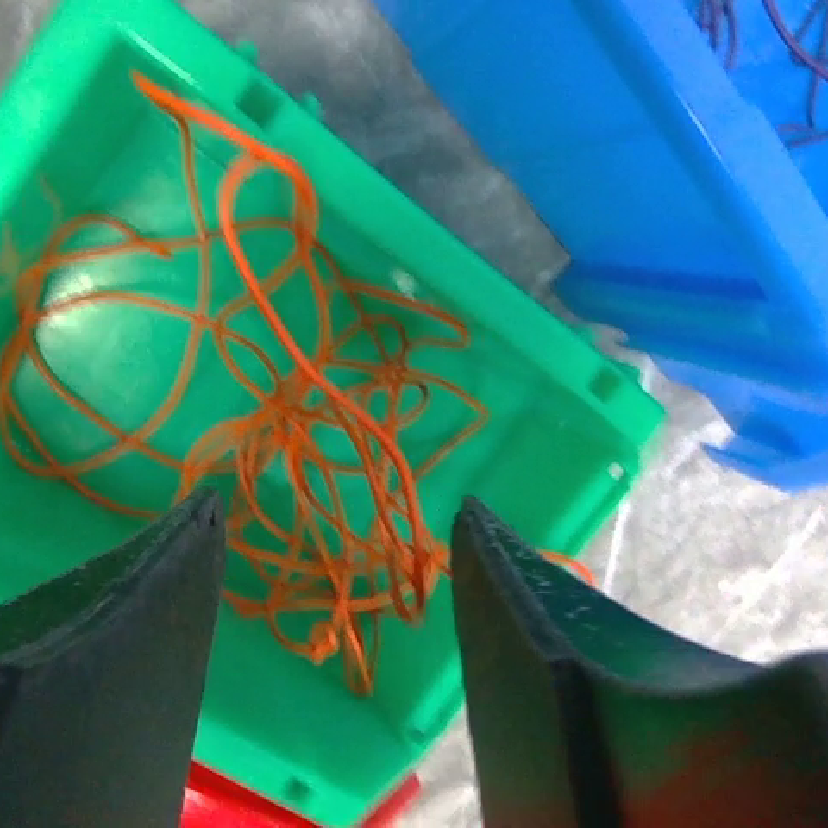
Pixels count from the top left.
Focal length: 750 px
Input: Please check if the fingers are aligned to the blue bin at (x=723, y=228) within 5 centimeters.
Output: no
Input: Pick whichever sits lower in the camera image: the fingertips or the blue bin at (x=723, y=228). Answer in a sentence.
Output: The fingertips are lower in the camera image.
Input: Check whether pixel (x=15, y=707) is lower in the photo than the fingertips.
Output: Yes.
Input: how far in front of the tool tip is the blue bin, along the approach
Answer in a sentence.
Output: Measured along the approach axis, the fingertips are short of the blue bin by 3.0 centimeters.
